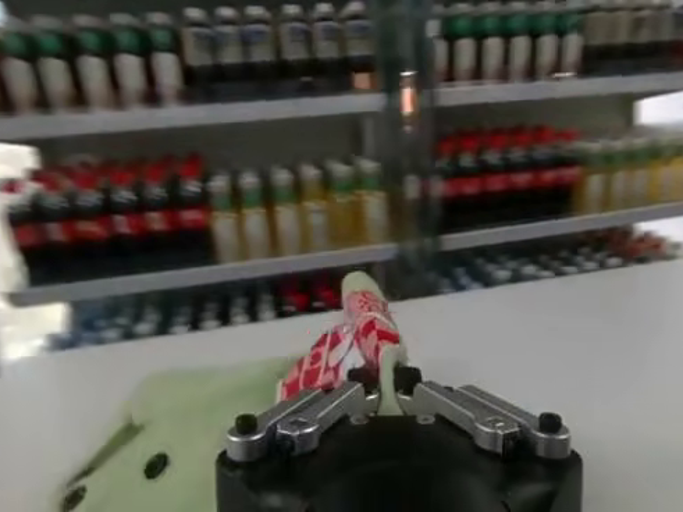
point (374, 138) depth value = 140.2 centimeters
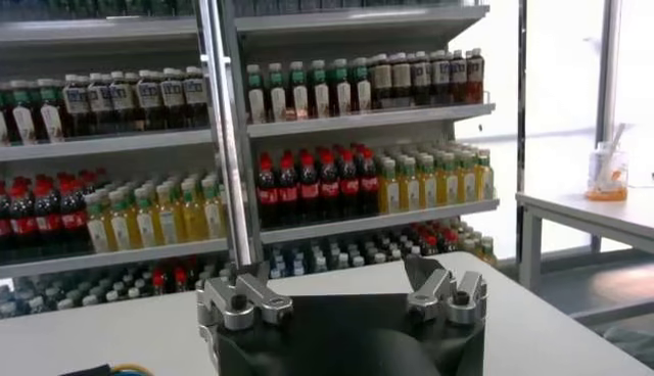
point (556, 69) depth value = 185.5 centimeters
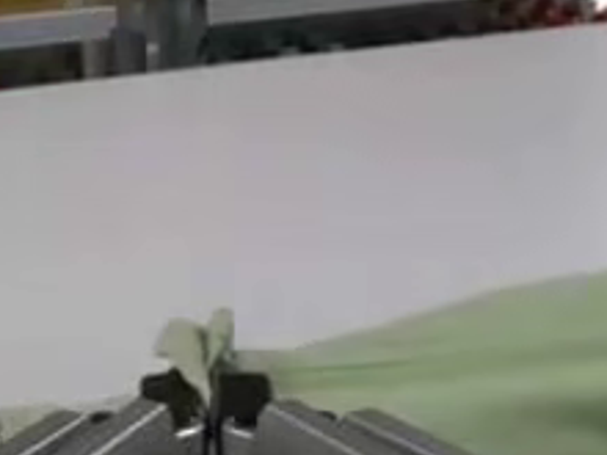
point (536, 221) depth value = 42.4 centimeters
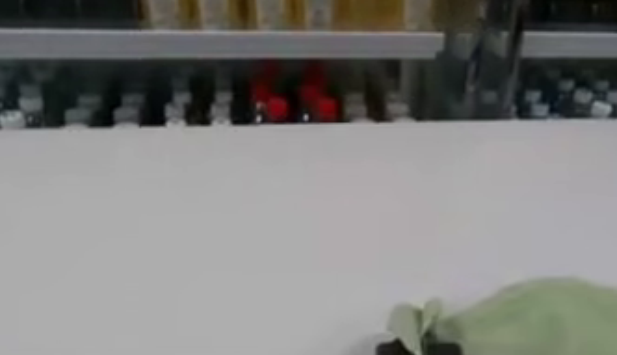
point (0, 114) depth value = 96.9 centimeters
